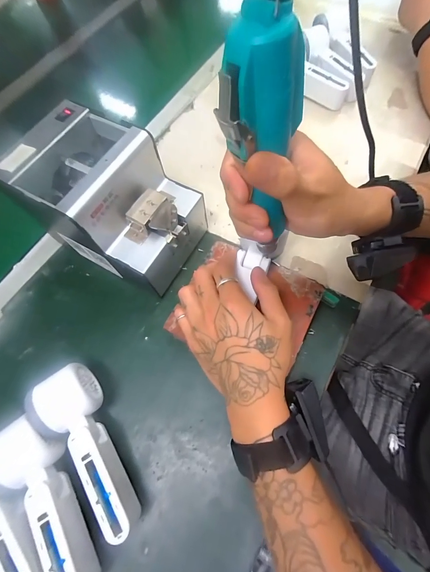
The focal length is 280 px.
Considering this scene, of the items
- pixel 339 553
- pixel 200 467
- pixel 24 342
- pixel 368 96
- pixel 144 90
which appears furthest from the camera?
pixel 144 90

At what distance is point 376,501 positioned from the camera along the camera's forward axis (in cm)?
37.8

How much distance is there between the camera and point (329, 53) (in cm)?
45.5

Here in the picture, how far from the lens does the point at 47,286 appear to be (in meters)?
0.380

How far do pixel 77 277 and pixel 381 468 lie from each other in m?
0.479

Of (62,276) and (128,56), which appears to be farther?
(128,56)

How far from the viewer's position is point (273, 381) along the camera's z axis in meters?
0.244

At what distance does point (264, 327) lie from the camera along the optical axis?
0.249m

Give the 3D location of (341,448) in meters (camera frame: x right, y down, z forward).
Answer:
(0.183, 0.234, 0.405)

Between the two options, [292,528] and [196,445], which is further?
[196,445]

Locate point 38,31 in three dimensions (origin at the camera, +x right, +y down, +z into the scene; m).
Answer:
(-0.533, -0.773, 0.829)

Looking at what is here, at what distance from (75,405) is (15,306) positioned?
0.565ft

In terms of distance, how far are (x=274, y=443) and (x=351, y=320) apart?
7.25 inches

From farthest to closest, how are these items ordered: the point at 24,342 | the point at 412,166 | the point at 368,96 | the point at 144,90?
the point at 144,90
the point at 368,96
the point at 412,166
the point at 24,342

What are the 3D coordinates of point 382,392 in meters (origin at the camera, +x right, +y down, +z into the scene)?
(0.239, 0.151, 0.393)

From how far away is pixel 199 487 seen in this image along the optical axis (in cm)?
29.0

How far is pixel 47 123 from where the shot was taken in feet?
0.969

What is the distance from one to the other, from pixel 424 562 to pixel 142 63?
5.101 feet

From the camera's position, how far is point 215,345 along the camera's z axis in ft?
0.849

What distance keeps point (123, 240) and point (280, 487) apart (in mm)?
276

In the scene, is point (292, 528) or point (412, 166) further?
point (412, 166)

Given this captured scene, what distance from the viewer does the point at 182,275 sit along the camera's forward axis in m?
0.380

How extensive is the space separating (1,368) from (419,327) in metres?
0.601
